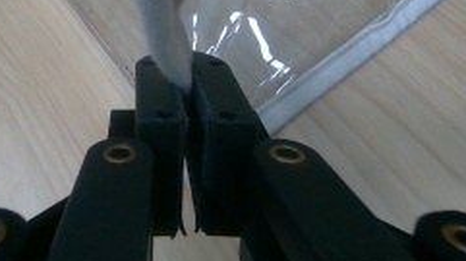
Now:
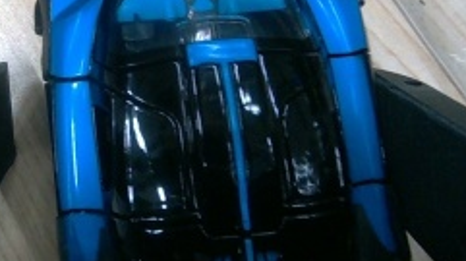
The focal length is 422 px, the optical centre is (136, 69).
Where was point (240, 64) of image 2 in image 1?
out of view
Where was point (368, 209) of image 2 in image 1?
moved
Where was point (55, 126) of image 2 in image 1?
out of view
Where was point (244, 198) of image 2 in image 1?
out of view
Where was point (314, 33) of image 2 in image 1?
out of view
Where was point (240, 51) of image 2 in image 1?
out of view
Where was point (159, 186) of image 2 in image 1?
out of view
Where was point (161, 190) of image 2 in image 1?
out of view
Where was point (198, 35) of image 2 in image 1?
out of view
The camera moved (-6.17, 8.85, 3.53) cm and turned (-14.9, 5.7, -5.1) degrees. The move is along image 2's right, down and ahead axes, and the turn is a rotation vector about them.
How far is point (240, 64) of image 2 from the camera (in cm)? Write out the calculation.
Same point in image 1: out of view, so can't triangulate
Estimated depth ~ 7.0 cm
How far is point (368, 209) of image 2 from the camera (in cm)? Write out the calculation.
Same point in image 1: it moved, so can't triangulate
Estimated depth ~ 7.0 cm
